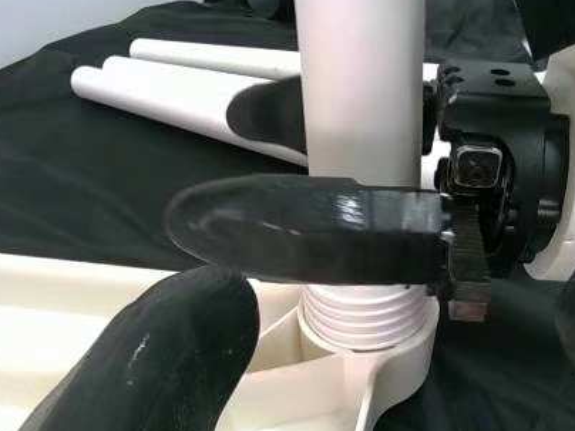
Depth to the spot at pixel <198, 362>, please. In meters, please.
0.077 metres
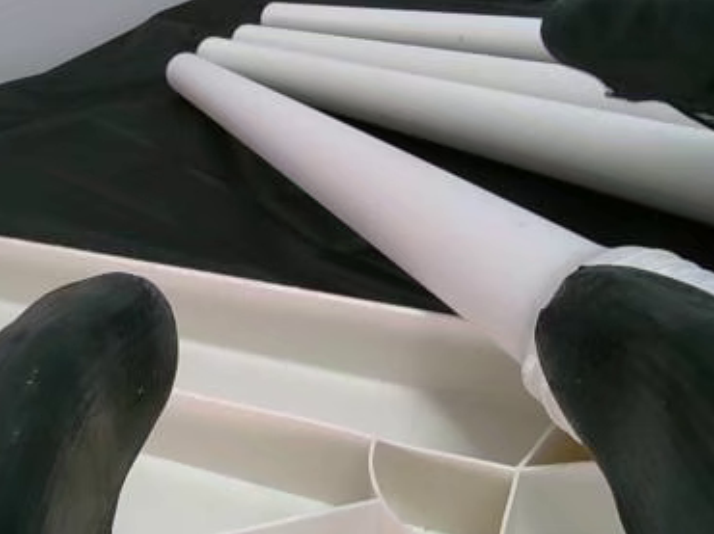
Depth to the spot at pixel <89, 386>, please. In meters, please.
0.073 metres
